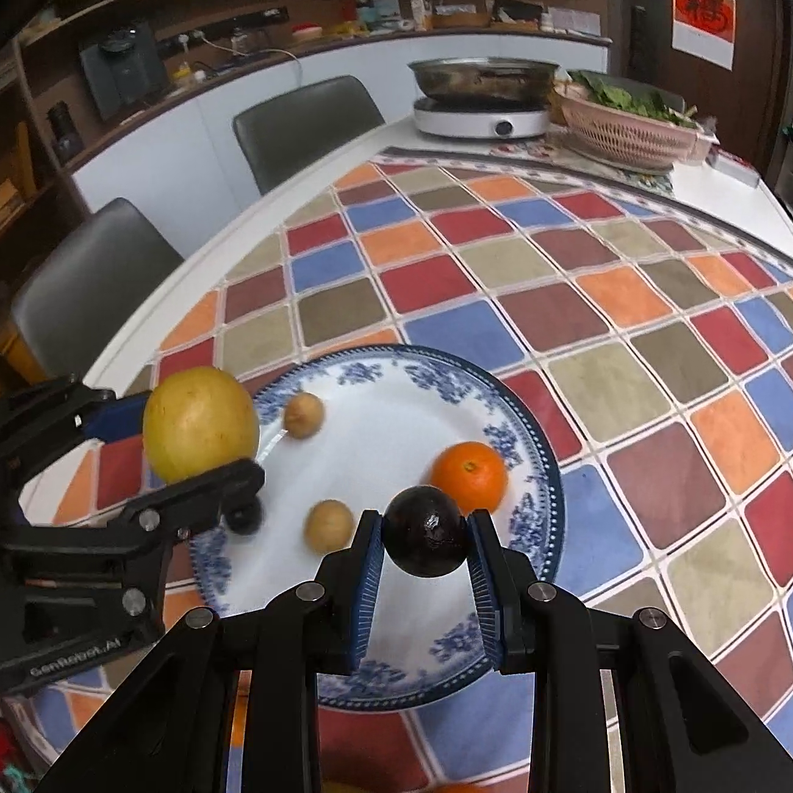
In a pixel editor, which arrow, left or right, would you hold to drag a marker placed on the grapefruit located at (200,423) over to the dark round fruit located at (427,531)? Right.
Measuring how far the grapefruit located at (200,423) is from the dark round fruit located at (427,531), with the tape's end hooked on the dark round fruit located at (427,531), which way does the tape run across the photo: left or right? Left.
